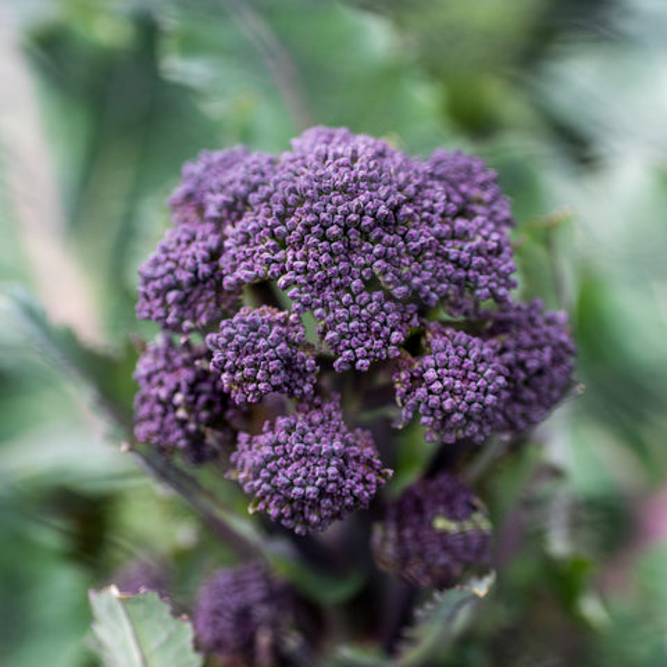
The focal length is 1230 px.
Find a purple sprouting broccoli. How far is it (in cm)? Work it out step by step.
Location: (364, 327)
Edge pixels: (173, 202), (510, 435)
Span in the image = √((510 − 173)² + (435 − 202)²) = 410 px
Actual span ≈ 7.5 cm
Distance from the camera = focal length × actual span ÷ span in the image = 1230 × 7.5 ÷ 410 = 22.5 cm
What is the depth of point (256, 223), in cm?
22.5
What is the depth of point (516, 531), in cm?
27.5
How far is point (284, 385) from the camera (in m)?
0.216
